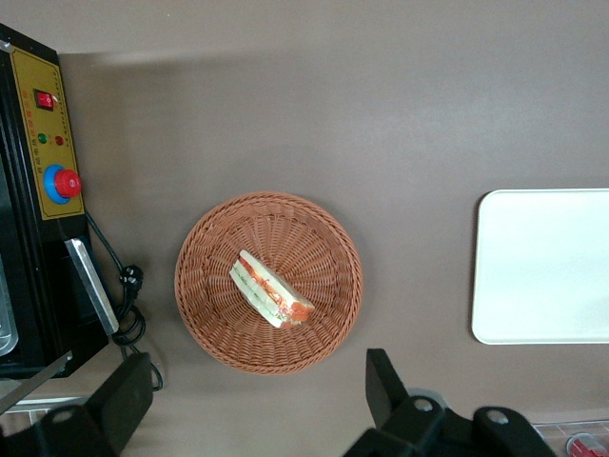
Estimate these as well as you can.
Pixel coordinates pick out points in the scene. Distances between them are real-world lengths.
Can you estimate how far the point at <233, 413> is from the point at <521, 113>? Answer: roughly 27.9 inches
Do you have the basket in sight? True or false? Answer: true
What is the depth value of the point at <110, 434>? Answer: roughly 4.4 inches
